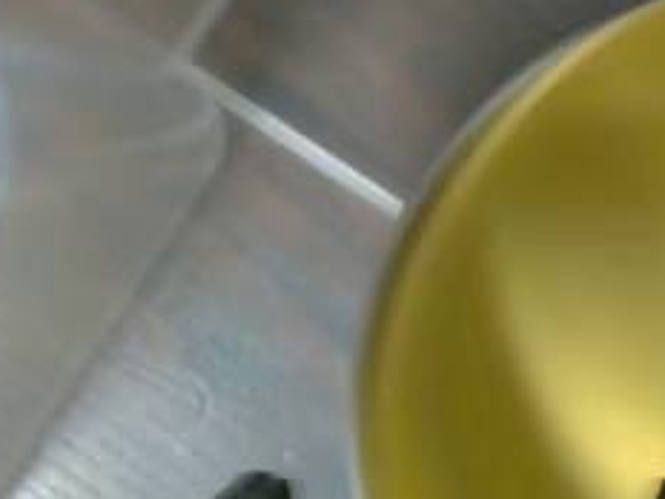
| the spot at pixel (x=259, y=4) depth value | 17.8 cm |
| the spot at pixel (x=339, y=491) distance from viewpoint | 18.7 cm |
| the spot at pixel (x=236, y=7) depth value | 17.8 cm |
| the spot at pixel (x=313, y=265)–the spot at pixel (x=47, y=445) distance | 6.1 cm |
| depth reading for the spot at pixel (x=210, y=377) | 18.5 cm |
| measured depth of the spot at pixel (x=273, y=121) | 18.0 cm |
